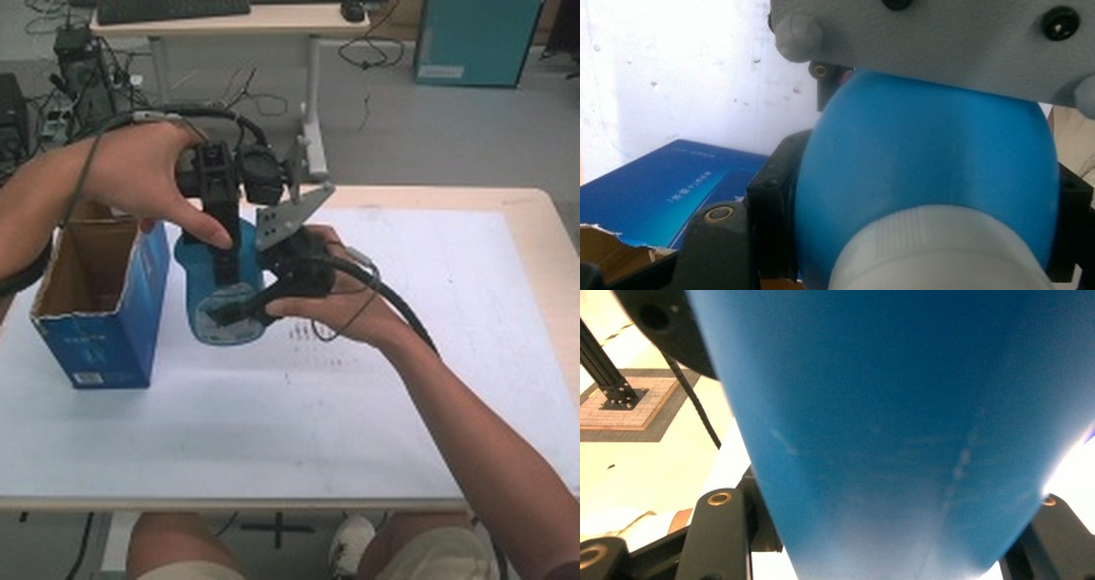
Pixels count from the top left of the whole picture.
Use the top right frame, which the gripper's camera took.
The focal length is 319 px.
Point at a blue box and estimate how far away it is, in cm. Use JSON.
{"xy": [655, 193], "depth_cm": 25.5}
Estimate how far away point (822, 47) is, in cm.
7.0
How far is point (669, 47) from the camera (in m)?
0.326
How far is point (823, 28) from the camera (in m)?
0.067
